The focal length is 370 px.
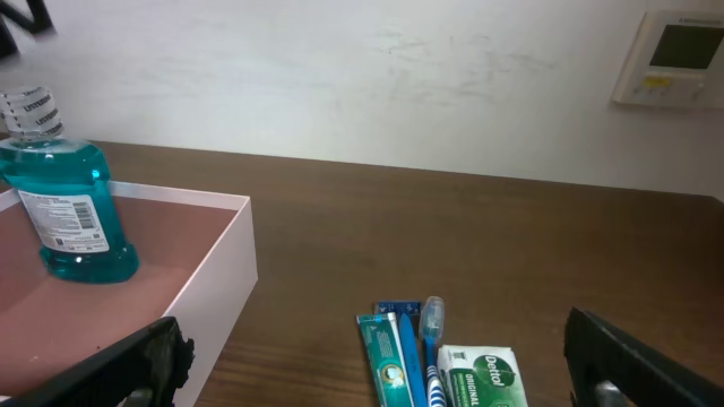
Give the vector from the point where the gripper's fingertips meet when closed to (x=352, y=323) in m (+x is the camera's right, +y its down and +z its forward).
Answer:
(-0.005, 0.072, 0.226)

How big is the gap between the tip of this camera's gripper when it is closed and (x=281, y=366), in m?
0.211

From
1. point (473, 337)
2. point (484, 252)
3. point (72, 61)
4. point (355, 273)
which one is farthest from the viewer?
point (72, 61)

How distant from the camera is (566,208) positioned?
0.548m

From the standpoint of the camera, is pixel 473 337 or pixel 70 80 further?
pixel 70 80

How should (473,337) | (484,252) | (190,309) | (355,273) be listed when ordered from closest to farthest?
(190,309), (473,337), (355,273), (484,252)

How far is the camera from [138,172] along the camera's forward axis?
54.9 cm

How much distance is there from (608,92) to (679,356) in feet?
1.321

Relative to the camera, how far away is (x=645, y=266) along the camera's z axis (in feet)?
1.408

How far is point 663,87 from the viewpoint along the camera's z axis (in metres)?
0.544

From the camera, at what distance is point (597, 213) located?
1.775ft

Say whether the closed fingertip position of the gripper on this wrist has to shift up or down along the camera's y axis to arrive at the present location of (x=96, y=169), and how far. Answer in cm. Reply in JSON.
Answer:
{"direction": "up", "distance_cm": 6.1}

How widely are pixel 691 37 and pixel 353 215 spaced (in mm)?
533

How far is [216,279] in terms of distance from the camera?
0.848ft

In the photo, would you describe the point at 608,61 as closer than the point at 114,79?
Yes

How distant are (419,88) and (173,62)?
0.390m

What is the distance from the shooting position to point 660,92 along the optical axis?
0.548 meters

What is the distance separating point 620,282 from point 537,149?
273 mm

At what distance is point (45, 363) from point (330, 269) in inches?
9.26

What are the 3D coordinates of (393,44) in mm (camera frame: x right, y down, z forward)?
(51, -235, 545)

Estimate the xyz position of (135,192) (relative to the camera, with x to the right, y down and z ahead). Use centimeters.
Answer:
(-19.7, -0.8, 32.1)

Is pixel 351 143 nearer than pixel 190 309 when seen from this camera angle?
No

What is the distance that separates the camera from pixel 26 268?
31.8cm

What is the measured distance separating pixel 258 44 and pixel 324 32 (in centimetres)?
10.3

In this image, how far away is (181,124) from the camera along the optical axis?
626 mm

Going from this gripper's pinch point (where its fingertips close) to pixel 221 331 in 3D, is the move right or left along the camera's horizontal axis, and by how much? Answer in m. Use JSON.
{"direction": "left", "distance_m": 0.104}

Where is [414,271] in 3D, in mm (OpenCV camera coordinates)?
(59, 74, 389)
